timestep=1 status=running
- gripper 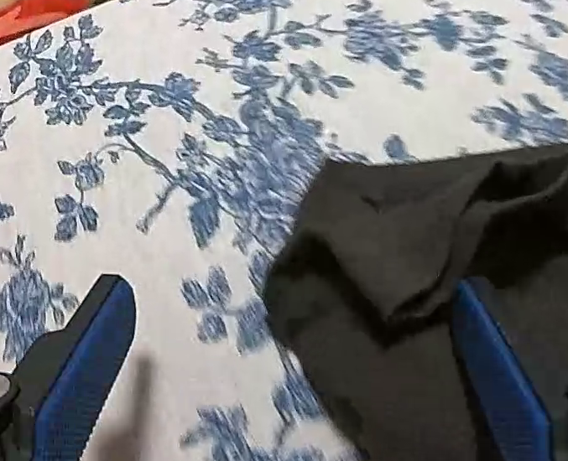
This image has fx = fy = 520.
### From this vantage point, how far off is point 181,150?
18.2 centimeters

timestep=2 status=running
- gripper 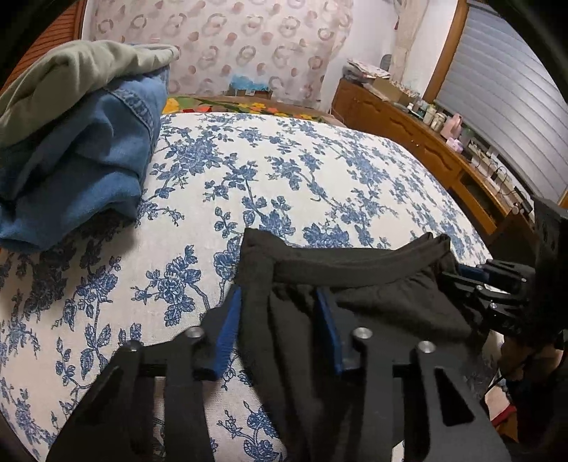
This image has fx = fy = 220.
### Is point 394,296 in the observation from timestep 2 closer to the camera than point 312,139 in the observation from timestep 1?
yes

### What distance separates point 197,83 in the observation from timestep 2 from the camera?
146.3 centimeters

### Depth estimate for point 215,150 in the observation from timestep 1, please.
18.2 centimeters

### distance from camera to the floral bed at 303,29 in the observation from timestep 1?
21.6 centimeters

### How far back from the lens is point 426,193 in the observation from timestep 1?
16.0 centimeters

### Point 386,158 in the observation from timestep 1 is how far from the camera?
17.8 centimeters

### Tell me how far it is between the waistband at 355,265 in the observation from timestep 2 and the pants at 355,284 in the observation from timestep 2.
1.4 centimeters

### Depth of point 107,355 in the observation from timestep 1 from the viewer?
10.3 centimeters

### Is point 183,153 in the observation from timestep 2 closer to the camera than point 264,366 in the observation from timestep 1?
no

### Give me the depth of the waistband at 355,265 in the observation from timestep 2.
15.0 centimeters

